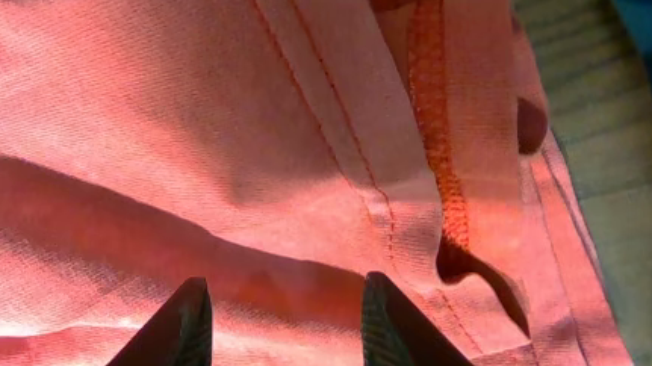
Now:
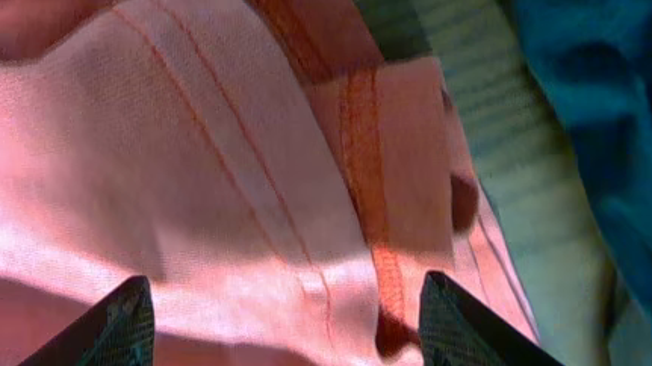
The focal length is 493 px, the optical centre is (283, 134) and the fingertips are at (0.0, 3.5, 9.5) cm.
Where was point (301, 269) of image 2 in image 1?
[366, 191]
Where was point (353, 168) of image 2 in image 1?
[418, 87]
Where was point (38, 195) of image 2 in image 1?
[127, 108]
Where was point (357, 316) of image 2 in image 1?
[419, 241]
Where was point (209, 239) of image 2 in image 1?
[279, 154]
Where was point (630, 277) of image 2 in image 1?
out of view
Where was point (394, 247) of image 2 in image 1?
[457, 171]
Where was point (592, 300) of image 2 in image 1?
out of view
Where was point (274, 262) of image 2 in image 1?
[340, 182]
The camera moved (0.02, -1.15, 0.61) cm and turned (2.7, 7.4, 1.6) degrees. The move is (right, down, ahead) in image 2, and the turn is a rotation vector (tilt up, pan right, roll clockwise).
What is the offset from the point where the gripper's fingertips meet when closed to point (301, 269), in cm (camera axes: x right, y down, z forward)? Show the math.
In image 1: (366, 191)
Lens distortion: small
Corrected for the turn = (366, 191) rotated by (-2.7, -7.4, -1.6) degrees = (304, 212)
Parallax in y = 212 - 269 = -57 px
Pixels from centre = 212 - 134 = 78 px
Depth = (focal length * move down - pixels from centre * move ahead) / parallax = (493 * (-1.15) - 78 * 0.61) / (-57) = (-566.95 - 47.58) / (-57) = -614.53 / (-57) = 10.8 cm
Right of the camera = (x - centre x) * depth / focal length = (301 - 283) * 10.8 / 493 = 0.4 cm
Down from the camera = (y - centre y) * depth / focal length = (269 - 134) * 10.8 / 493 = 3.0 cm
From the fingertips = (right, down, depth) - fingertips = (0.4, 3.0, 10.8) - (0.0, 3.5, 9.5) = (0.4, -0.5, 1.3) cm
Between the fingers? maybe
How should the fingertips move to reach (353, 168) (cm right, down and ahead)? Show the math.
In image 1: (418, 87)
Lens distortion: small
Corrected for the turn = (418, 87) rotated by (-2.7, -7.4, -1.6) degrees = (350, 109)
Parallax in y = 109 - 168 = -59 px
Pixels from centre = 109 - 134 = -25 px
Depth = (focal length * move down - pixels from centre * move ahead) / parallax = (493 * (-1.15) - (-25) * 0.61) / (-59) = (-566.95 - (-15.25)) / (-59) = -551.7 / (-59) = 9.4 cm
Right of the camera = (x - centre x) * depth / focal length = (353 - 283) * 9.4 / 493 = 1.3 cm
Down from the camera = (y - centre y) * depth / focal length = (168 - 134) * 9.4 / 493 = 0.6 cm
From the fingertips = (right, down, depth) - fingertips = (1.3, 0.6, 9.4) - (0.0, 3.5, 9.5) = (1.3, -2.9, -0.1) cm
Between the fingers? no
